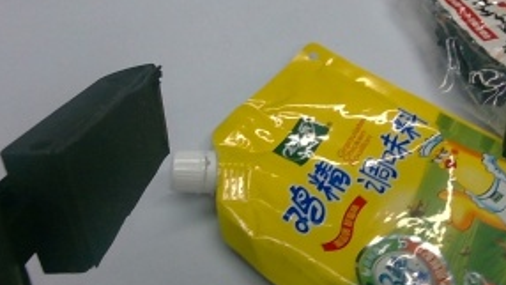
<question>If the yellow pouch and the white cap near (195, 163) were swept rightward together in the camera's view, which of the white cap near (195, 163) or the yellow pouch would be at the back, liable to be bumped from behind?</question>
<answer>the white cap</answer>
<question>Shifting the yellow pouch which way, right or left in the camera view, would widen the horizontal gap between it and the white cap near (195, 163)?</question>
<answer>right</answer>
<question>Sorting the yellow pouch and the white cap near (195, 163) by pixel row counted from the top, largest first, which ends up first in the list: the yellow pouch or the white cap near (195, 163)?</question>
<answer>the yellow pouch</answer>
